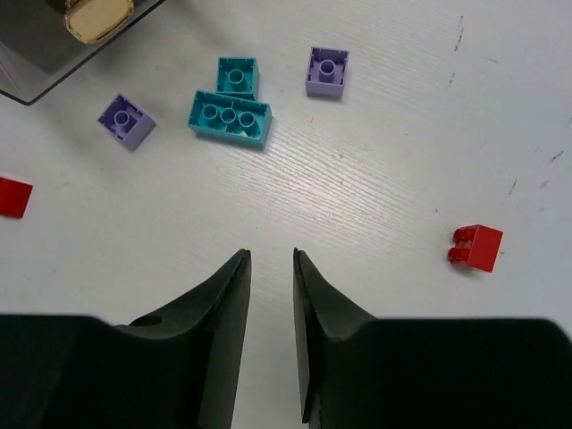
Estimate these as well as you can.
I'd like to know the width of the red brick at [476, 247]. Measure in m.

approximately 0.037 m

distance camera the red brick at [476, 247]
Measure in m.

approximately 0.255 m

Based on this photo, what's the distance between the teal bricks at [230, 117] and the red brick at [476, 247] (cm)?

approximately 22.0 cm

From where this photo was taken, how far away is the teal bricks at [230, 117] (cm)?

approximately 29.8 cm

